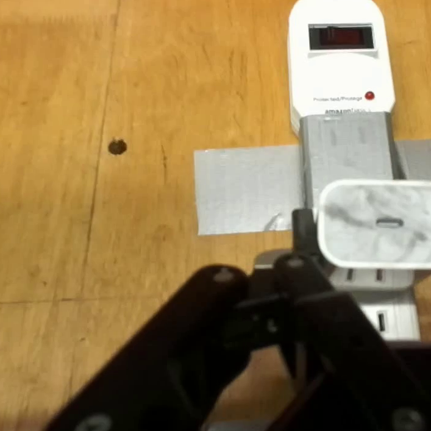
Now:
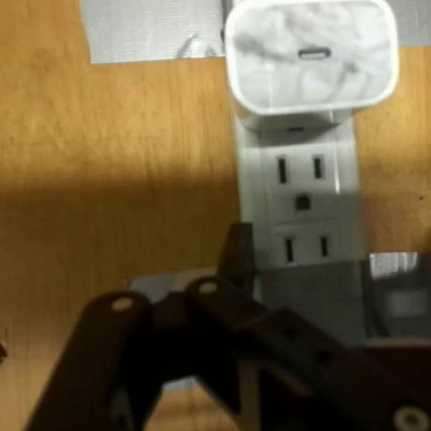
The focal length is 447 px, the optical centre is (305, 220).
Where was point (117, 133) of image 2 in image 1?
hidden
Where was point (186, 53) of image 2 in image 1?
[272, 226]
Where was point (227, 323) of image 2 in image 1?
on the gripper
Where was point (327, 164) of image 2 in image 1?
[390, 320]
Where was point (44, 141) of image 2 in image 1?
[154, 295]
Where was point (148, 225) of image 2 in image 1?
hidden
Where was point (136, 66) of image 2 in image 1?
[232, 236]
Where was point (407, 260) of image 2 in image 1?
out of view
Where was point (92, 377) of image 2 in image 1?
on the gripper
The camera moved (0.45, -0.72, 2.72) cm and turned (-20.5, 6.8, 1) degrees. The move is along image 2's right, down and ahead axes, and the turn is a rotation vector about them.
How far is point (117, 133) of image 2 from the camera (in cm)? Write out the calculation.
Match in image 1: hidden, so can't triangulate
Depth ≈ 17.6 cm
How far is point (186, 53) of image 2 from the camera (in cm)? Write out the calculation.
Match in image 1: (272, 226)
Lens distortion: small
With the camera's turn undone = (272, 226) rotated by (20.5, -6.8, -1) degrees = (212, 59)
Parallax in x = 212 - 186 = 26 px
Pixels from centre = 212 - 305 = -93 px
Depth = (focal length · move right - pixels from centre · move ahead) / parallax = (447 · 0.45 - (-93) · 2.72) / 26 = (201.15 - (-252.96)) / 26 = 454.11 / 26 = 17.5 cm
